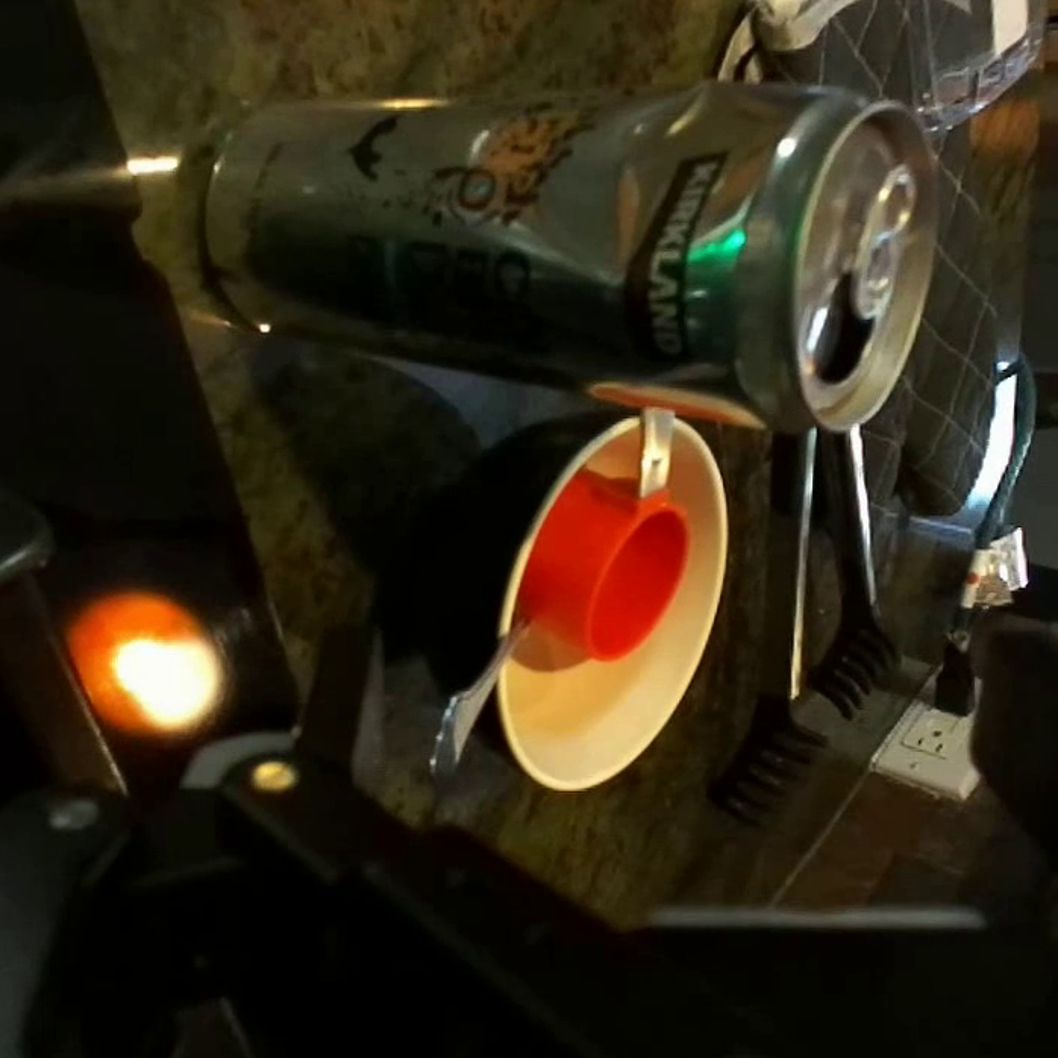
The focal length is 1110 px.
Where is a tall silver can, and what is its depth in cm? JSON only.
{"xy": [550, 241], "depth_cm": 19.5}
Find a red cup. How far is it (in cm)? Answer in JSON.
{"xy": [617, 582], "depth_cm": 33.6}
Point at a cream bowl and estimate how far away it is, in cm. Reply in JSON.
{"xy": [604, 744], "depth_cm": 34.0}
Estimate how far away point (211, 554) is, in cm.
28.7
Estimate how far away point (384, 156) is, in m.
0.226
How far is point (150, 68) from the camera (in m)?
0.248
